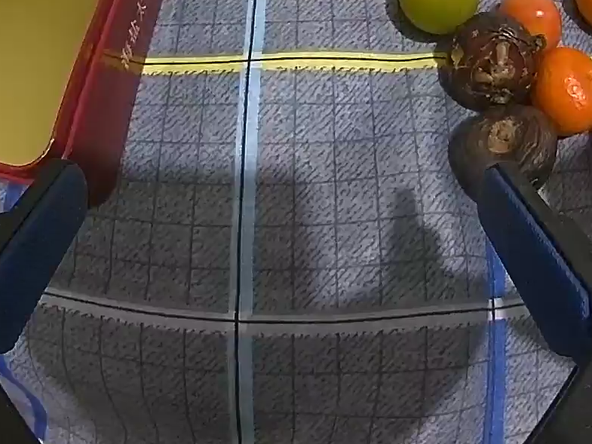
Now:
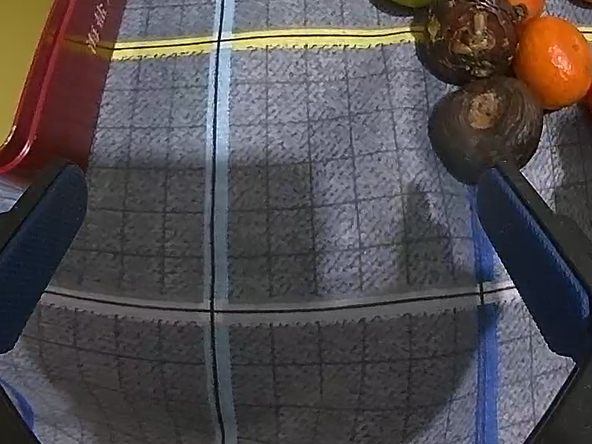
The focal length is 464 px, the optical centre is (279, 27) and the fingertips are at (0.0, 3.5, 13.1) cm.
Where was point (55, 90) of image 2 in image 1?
[91, 104]
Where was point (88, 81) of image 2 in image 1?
[121, 95]
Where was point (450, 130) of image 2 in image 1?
[469, 155]
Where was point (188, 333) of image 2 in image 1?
[212, 342]
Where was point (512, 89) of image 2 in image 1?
[529, 116]
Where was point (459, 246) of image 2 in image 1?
[474, 264]
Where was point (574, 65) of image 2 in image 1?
[588, 94]
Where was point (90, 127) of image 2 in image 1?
[120, 140]
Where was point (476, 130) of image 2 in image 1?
[494, 155]
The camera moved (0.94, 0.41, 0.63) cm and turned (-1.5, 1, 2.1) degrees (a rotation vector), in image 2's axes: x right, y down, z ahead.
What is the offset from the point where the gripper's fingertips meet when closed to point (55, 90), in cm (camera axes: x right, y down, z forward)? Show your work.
Match in image 1: (91, 104)
Lens distortion: too large to triangulate
Depth by eye ≈ 14.6 cm
Right of the camera ≈ -7.7 cm
Down from the camera ≈ 2.2 cm
From the fingertips = (right, down, depth) − fingertips = (-7.7, 2.2, 14.6) − (0.0, 3.5, 13.1) = (-7.7, -1.3, 1.5) cm
If I closed now, would that point be between the fingertips? no
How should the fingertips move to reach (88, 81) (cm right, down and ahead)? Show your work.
Match in image 1: (121, 95)
Lens distortion: too large to triangulate
Depth by eye ≈ 17.2 cm
Right of the camera ≈ -7.6 cm
Down from the camera ≈ 2.1 cm
From the fingertips = (right, down, depth) − fingertips = (-7.6, 2.1, 17.2) − (0.0, 3.5, 13.1) = (-7.6, -1.4, 4.1) cm
If I closed now, would that point be between the fingertips? no
